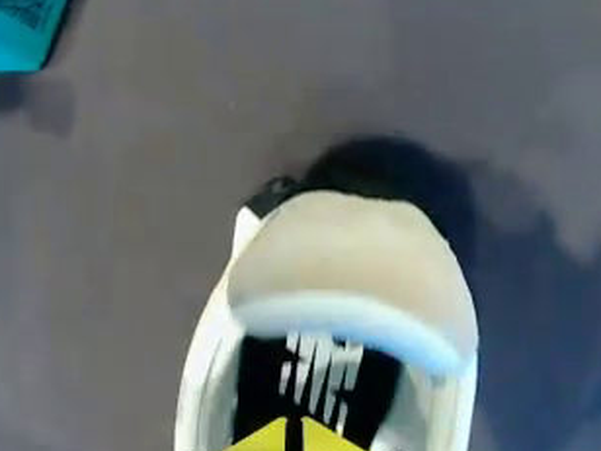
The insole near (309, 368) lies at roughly 14.4 cm from the camera.
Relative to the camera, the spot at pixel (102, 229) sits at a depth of 19.1 cm.
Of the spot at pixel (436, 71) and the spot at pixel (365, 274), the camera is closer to the spot at pixel (365, 274).
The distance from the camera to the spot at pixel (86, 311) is 19.3 cm.
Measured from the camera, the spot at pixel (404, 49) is 17.8 cm away.
